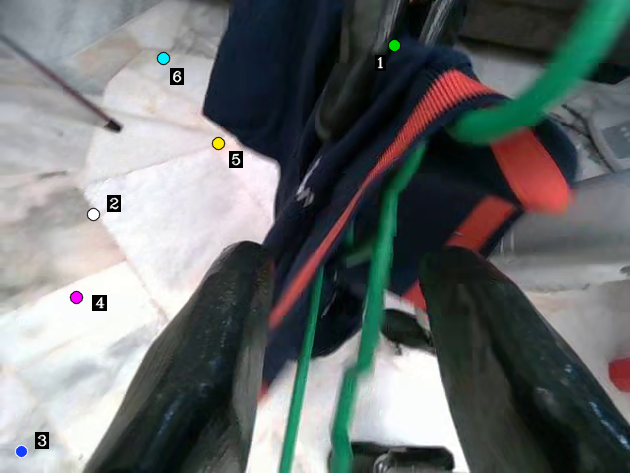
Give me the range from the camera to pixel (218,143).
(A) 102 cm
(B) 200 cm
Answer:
(A)
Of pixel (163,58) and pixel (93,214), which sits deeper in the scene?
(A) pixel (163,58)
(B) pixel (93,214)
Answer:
(A)
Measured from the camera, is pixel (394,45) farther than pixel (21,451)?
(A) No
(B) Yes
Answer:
(A)
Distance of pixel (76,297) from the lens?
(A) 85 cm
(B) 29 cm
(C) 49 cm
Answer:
(A)
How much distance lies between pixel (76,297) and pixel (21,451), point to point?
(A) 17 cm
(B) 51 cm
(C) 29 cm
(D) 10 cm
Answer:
(C)
